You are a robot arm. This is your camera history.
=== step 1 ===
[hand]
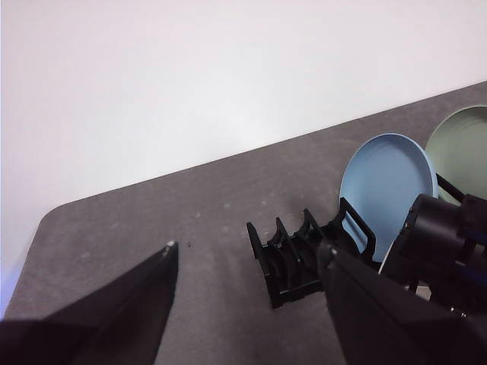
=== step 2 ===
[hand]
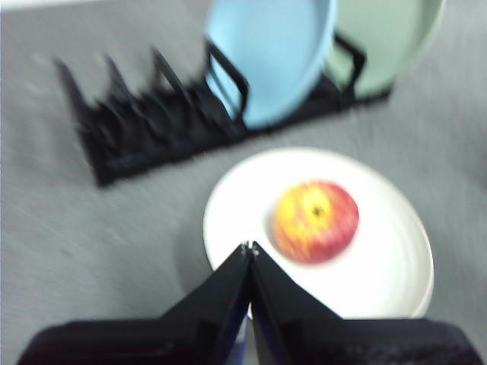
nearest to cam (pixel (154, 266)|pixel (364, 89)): pixel (154, 266)
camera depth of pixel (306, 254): 27.8cm
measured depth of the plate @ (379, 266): 31.2cm
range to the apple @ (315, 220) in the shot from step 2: 27.6cm
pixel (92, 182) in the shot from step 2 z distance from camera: 36.3cm
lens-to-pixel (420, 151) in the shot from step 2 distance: 43.5cm
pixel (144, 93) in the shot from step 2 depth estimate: 42.7cm
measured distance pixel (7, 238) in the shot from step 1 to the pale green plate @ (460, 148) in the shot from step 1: 102.5cm
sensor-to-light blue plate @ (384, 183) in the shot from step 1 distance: 56.3cm
